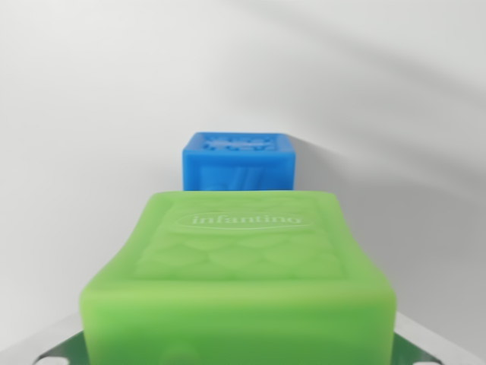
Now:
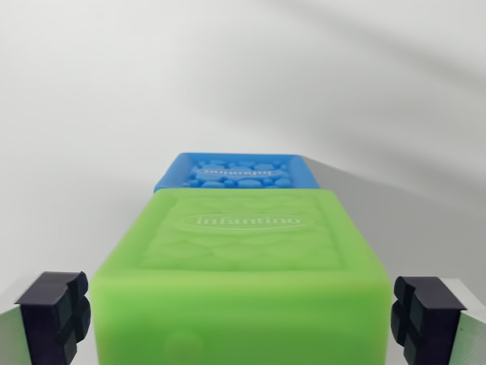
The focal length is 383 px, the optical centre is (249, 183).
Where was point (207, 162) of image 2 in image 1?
[216, 137]
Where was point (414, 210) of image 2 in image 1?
[369, 174]
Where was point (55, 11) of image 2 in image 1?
[107, 29]
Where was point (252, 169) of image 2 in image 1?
[249, 142]
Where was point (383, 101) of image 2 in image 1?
[344, 93]
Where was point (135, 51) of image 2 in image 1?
[164, 57]
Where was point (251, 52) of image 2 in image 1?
[248, 58]
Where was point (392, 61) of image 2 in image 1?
[349, 64]
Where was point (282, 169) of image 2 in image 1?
[270, 142]
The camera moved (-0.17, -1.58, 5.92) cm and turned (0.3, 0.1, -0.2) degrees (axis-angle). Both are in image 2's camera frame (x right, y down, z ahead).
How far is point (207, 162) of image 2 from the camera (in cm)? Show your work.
Same point in image 1: (216, 137)
Lens distortion: small
With the camera's turn undone = (216, 137) rotated by (-0.3, -0.1, 0.2) degrees = (216, 139)
Shift in y = 139 - 162 = -23 px
Pixels from centre = 139 - 183 = -44 px
Depth = (focal length · move down - pixels from centre · move ahead) / shift = (383 · (-1.58) - (-44) · 5.92) / (-23) = (-605.14 - (-260.48)) / (-23) = -344.66 / (-23) = 15.0 cm
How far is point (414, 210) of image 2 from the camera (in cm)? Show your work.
Same point in image 1: (369, 174)
Lens distortion: small
With the camera's turn undone = (369, 174) rotated by (-0.3, -0.1, 0.2) degrees = (368, 176)
Shift in x = 368 - 414 = -46 px
Pixels from centre = 368 - 249 = 119 px
Depth = (focal length · move right - pixels from centre · move ahead) / shift = (383 · (-0.17) - 119 · 5.92) / (-46) = (-65.11 - 704.48) / (-46) = -769.59 / (-46) = 16.7 cm
